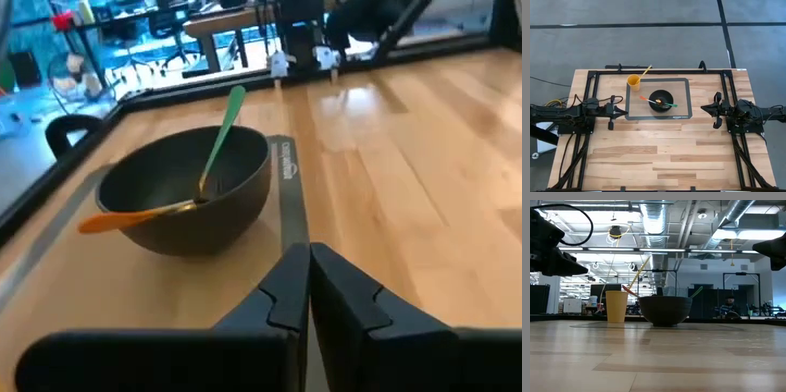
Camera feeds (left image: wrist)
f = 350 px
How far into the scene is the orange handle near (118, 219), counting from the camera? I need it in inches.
8.0
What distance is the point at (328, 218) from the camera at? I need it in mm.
324
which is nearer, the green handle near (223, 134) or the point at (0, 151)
green handle near (223, 134)
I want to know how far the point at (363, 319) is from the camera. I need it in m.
0.061
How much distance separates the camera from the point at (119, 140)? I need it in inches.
23.6
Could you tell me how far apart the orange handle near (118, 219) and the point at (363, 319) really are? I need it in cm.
17.5
